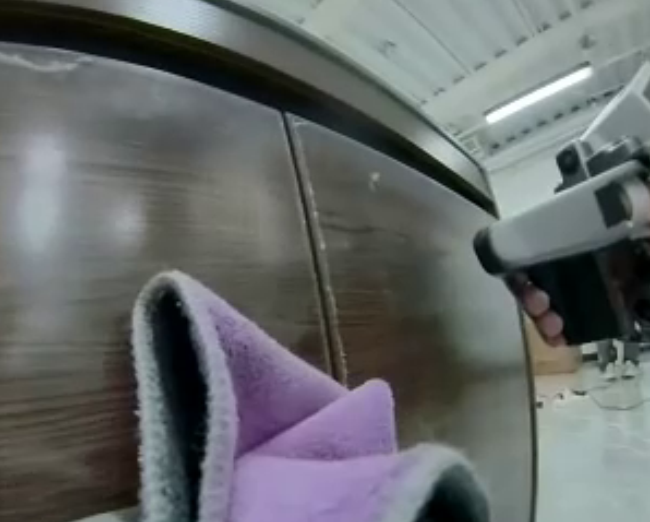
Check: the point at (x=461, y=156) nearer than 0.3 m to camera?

no

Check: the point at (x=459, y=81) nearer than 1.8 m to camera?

no

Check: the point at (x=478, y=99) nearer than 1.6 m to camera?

no

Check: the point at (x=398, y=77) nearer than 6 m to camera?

yes

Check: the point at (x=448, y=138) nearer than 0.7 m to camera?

yes

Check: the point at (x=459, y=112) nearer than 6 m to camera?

yes

